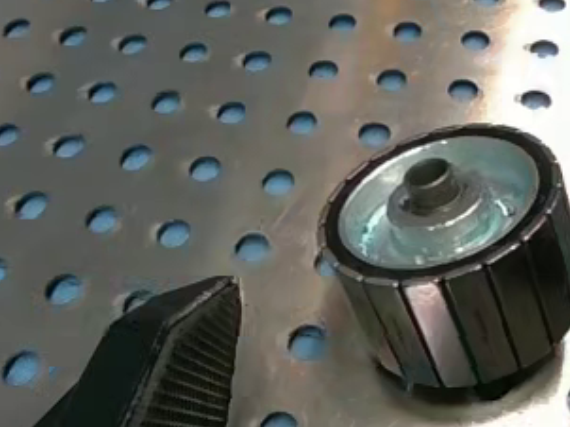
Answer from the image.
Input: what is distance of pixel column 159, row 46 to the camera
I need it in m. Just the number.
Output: 0.177
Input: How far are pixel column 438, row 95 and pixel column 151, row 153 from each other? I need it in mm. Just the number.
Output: 61
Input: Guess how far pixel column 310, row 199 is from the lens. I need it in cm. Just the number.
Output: 14.3
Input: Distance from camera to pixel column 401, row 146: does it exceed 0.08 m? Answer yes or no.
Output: yes
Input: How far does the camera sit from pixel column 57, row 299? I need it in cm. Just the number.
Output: 13.9
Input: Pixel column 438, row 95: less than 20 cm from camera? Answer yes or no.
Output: yes
